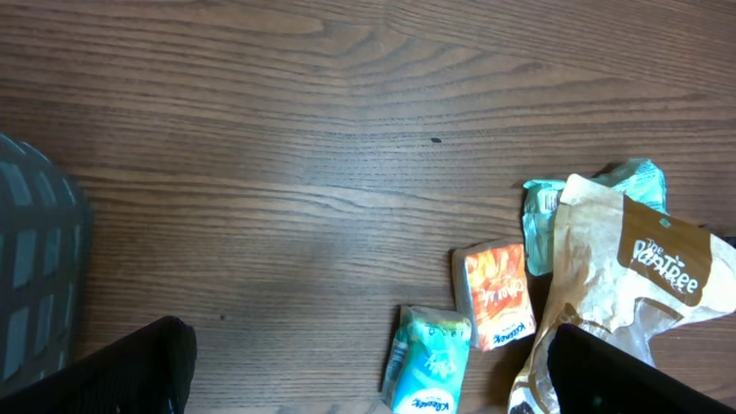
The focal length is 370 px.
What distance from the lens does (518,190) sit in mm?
312

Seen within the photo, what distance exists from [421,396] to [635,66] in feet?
1.128

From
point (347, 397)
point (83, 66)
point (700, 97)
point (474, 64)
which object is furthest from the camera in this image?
point (700, 97)

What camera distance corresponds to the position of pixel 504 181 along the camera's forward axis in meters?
0.309

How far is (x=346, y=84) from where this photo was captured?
277mm

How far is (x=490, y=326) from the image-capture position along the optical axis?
277mm

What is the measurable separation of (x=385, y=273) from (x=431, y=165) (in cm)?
9.1

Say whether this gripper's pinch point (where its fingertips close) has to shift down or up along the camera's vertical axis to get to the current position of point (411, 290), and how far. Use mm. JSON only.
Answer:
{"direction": "down", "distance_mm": 30}

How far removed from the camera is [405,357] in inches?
10.56

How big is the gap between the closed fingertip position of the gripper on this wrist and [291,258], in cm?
18.3

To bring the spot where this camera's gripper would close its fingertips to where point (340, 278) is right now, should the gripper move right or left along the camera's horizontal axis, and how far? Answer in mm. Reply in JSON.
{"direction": "left", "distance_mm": 21}

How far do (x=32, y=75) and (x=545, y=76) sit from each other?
1.220 feet

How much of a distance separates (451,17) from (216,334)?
0.974ft

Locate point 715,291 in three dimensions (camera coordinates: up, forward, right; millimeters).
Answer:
(-60, 264, 247)

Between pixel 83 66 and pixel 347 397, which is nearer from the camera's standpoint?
pixel 83 66

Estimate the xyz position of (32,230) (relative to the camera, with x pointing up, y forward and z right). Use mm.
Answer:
(-9, 154, -140)

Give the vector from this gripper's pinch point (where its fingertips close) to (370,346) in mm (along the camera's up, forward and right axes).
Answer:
(-72, 189, 2)

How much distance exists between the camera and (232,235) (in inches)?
10.22

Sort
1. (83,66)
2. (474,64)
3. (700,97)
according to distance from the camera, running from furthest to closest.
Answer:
(700,97), (474,64), (83,66)

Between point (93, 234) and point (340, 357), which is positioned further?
point (340, 357)

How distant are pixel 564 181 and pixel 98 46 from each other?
345 millimetres

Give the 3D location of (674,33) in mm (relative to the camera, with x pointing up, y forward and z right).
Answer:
(165, 350, 288)

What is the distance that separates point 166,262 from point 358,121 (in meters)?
0.166

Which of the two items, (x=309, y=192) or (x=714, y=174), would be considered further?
(x=714, y=174)

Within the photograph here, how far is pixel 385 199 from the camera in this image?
11.22 inches

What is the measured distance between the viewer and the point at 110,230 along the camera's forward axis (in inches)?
9.51

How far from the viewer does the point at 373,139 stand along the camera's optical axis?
282mm
